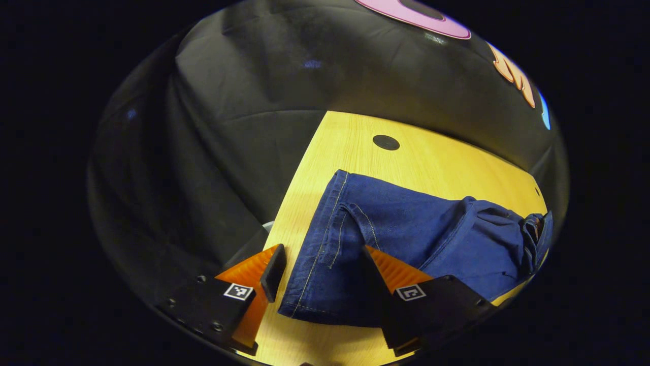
Based on this photo, what's the distance between the point at [388, 103] and the point at [295, 79]?
1: 8.7 in
2: 5.9 in
1
Can you tell how far the point at [301, 73] is from the camera?
1: 5.9 in
2: 10.5 in
2
Could you estimate how far the point at [279, 69] is from the camera?
1: 4.6 in
2: 2.1 in
3: 10.1 in
4: 22.0 in
3
What is the depth value of the point at [311, 71]?
1: 10.3 in
2: 6.1 in
1
Give the depth of the point at [295, 79] relative to the camera.
1: 11.0 in
2: 19.1 in
1
